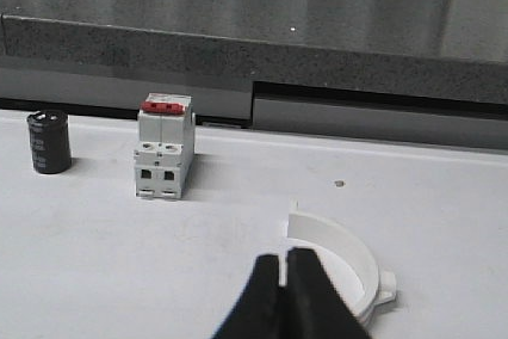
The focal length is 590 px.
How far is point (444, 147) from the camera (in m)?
0.595
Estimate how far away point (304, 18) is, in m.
0.621
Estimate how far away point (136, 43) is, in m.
0.541
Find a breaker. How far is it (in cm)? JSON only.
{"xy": [165, 117], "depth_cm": 45.3}
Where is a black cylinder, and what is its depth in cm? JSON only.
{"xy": [48, 125], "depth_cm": 46.4}
